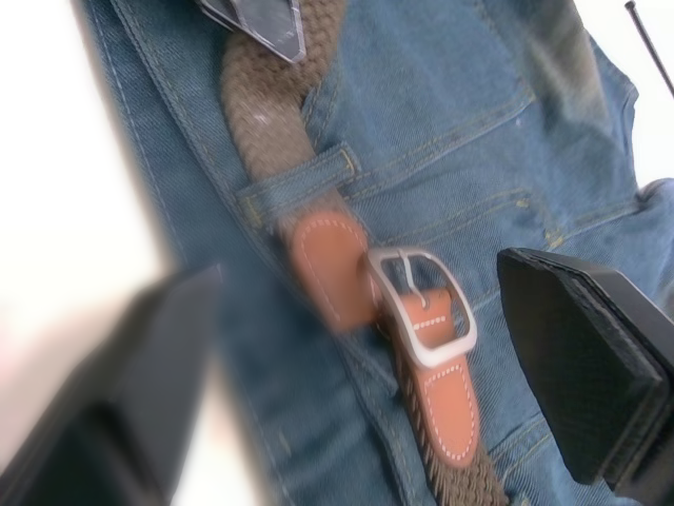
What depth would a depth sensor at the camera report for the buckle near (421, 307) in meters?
That's 0.137 meters.
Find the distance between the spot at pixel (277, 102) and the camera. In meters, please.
About 0.148 meters.
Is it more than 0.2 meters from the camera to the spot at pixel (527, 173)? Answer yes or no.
yes
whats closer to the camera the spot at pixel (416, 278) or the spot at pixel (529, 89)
It's the spot at pixel (416, 278).
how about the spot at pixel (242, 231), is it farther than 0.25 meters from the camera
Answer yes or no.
no
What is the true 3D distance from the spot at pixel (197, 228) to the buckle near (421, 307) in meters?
It's about 0.077 meters.
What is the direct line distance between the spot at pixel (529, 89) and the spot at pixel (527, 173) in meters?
Roughly 0.076 meters.
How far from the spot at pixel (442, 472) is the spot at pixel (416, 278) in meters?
They're about 0.065 meters apart.
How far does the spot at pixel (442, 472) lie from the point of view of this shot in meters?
It's roughly 0.129 meters from the lens.
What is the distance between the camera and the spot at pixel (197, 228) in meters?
It's roughly 0.126 meters from the lens.
